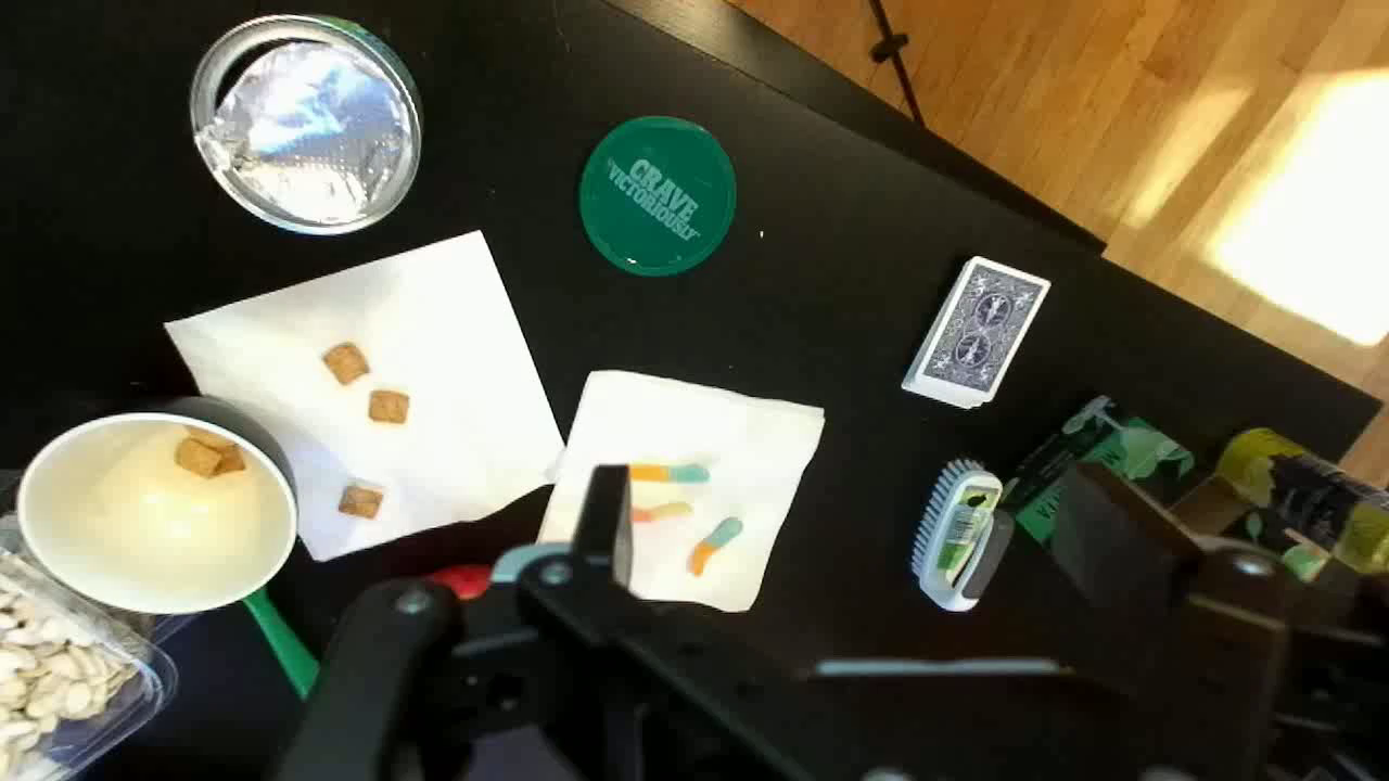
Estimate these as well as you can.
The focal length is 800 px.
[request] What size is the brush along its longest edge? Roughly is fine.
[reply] The physical length of the brush comes to roughly 4 inches.
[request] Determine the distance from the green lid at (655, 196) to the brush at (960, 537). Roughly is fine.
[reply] The direct distance between the green lid and the brush works out to 13 inches.
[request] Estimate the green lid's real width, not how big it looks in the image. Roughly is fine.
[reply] For the green lid, the width is 3 inches.
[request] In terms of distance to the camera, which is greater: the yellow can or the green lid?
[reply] Looking at the yellow can and the green lid, the one further back is the yellow can.
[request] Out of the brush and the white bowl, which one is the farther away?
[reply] Between the white bowl and the brush, the one that lies farther from the camera is the brush.
